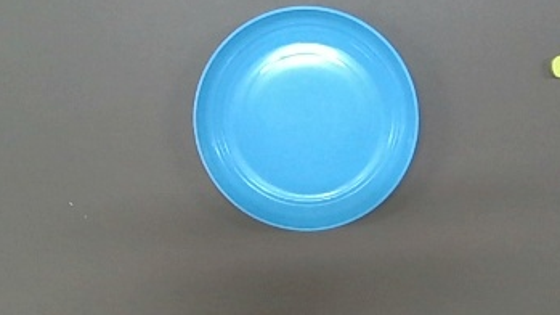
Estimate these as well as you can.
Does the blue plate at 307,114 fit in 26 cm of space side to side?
Yes
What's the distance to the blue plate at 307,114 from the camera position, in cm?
I'd estimate 56.3 cm.
